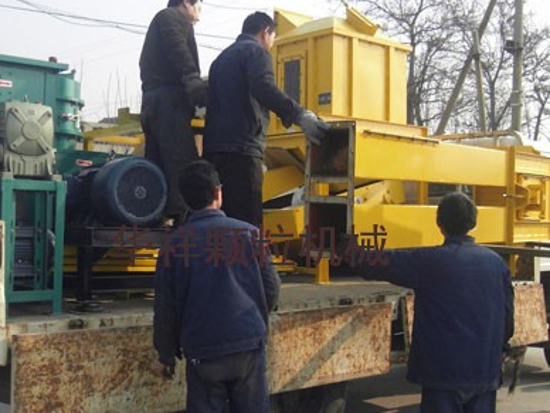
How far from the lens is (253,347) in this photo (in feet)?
13.4

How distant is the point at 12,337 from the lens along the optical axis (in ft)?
13.1

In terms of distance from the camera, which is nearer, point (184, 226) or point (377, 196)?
point (184, 226)

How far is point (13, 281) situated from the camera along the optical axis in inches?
179

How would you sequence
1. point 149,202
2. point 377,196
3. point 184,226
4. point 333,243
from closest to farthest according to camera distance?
1. point 184,226
2. point 149,202
3. point 333,243
4. point 377,196

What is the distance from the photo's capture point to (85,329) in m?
4.20

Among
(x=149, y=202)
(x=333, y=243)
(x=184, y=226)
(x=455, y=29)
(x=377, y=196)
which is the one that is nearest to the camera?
(x=184, y=226)

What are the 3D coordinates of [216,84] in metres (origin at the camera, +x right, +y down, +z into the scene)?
(-0.36, -0.77, 5.22)

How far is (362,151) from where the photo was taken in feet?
19.4

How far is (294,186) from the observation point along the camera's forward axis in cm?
715

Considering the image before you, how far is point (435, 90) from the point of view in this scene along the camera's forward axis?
29095 mm

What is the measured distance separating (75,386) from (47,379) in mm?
167

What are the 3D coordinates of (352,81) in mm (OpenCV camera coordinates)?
(672, -1081, 7105)

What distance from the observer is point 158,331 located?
411cm

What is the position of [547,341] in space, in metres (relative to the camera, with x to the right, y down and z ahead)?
(2.59, 1.28, 7.64)

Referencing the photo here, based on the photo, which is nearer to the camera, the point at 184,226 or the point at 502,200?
the point at 184,226

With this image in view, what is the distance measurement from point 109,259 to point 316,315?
1.48 m

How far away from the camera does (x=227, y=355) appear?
159 inches

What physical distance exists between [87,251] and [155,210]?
46 cm

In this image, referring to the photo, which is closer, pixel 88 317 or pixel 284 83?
pixel 88 317

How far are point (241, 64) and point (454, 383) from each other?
7.63 feet

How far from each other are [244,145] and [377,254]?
1.16 m

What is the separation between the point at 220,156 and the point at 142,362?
4.71 ft
